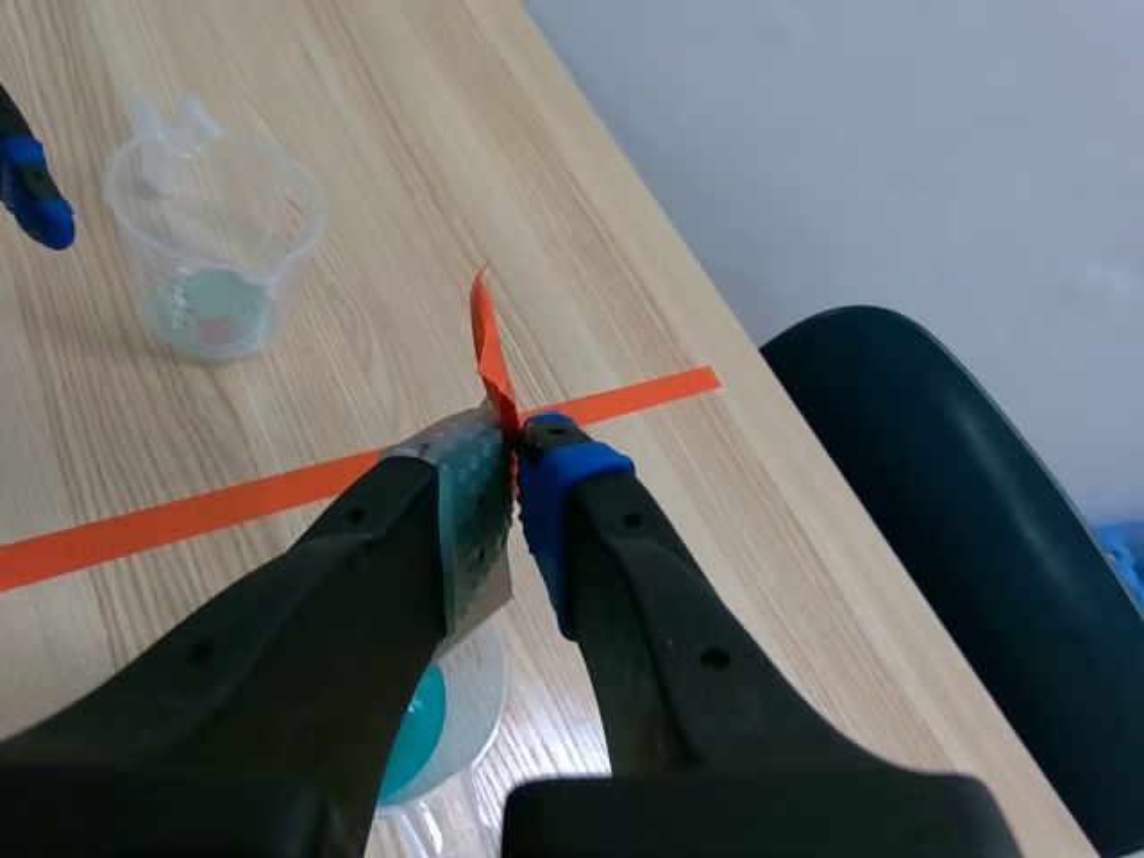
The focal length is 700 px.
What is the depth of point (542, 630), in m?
0.373
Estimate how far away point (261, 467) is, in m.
0.354
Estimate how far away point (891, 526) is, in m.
0.552
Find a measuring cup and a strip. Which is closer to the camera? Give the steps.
Measuring cup: pixel (220, 215), depth ≈ 41.9 cm
Strip: pixel (61, 553), depth ≈ 29.7 cm
Comparison: 29.7 < 41.9
Answer: strip
